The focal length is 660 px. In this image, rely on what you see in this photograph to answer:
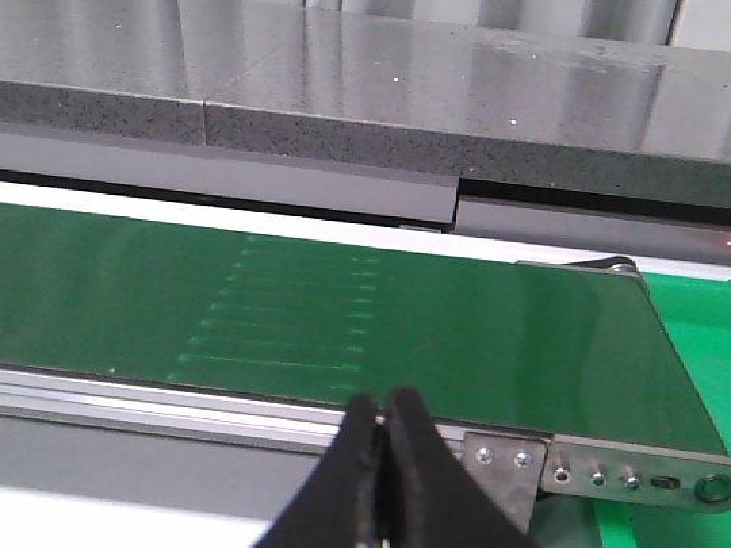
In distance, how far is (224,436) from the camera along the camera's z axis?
296 mm

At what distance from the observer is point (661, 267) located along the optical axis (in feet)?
1.883

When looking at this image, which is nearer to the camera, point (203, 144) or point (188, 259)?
point (188, 259)

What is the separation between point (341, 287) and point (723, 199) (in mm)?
362

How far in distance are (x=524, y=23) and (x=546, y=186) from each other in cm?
62.5

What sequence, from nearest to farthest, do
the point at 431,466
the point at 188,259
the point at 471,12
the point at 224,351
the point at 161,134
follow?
the point at 431,466 → the point at 224,351 → the point at 188,259 → the point at 161,134 → the point at 471,12

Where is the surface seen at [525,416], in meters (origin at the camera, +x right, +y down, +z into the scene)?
(0.068, 0.060, 0.283)

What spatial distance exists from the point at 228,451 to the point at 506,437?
0.503ft

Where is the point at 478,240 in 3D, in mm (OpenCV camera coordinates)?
(101, -30, 592)

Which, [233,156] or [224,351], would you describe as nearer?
[224,351]

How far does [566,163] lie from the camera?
545 millimetres

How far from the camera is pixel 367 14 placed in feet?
3.494

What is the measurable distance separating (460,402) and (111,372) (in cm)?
15.0

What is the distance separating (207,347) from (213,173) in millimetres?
319

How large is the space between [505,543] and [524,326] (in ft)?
0.921

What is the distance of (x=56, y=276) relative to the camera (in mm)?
352

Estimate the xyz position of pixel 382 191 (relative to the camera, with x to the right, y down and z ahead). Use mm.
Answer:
(15, -74, 592)

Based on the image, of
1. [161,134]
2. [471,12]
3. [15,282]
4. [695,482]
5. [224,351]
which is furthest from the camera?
[471,12]

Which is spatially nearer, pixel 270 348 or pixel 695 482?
pixel 695 482

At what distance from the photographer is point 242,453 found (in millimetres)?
353

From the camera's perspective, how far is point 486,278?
0.385m

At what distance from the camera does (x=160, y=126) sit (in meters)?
0.566

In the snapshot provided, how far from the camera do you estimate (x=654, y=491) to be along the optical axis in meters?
0.274
